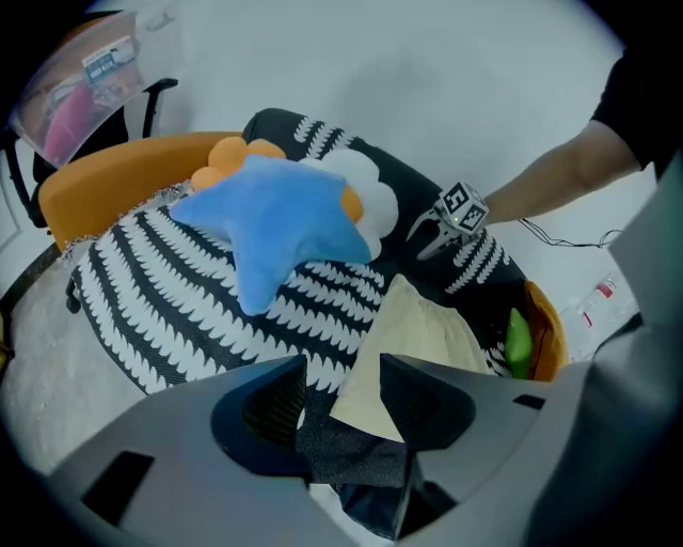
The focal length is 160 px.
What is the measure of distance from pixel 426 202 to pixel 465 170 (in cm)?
19.3

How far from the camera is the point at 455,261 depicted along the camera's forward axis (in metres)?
0.46

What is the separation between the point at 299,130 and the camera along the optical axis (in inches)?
14.74

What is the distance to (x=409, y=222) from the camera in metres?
0.44

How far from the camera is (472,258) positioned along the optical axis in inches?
17.15

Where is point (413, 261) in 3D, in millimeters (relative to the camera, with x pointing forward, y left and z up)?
(484, -223, 42)

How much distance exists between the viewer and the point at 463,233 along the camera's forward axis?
0.30 meters

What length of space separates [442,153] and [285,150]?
0.47 m

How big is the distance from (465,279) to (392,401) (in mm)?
550

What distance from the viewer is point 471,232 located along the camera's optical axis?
0.944 feet

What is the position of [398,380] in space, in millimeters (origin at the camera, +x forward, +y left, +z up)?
(75, -30, -57)

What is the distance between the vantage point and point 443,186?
42.7 cm

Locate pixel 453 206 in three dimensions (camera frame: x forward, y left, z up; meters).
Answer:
(0.280, -0.227, 0.140)

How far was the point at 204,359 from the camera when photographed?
16.3 cm

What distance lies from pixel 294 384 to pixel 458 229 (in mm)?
379

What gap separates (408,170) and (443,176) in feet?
0.47

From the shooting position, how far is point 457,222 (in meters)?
0.28
